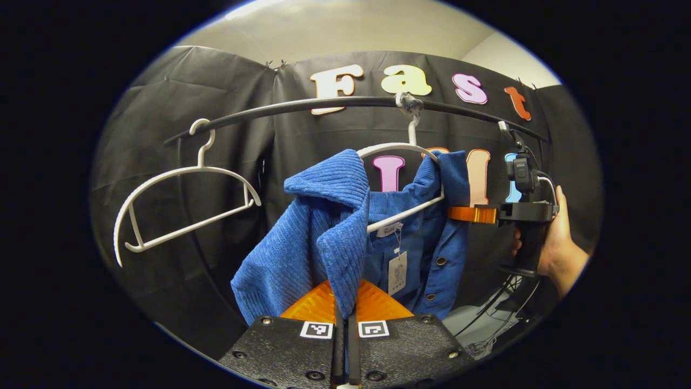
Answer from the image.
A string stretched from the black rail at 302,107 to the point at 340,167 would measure 13.5 cm.
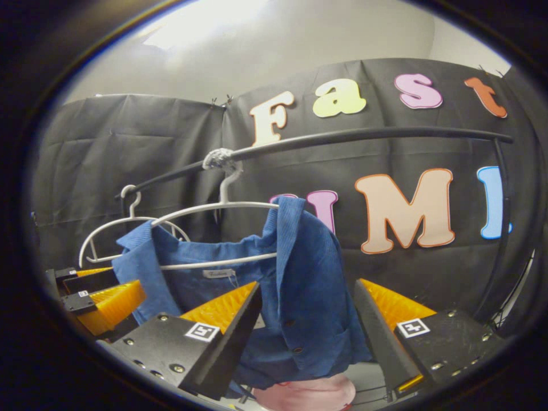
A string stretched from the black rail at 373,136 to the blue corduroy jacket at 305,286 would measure 29.1 cm.
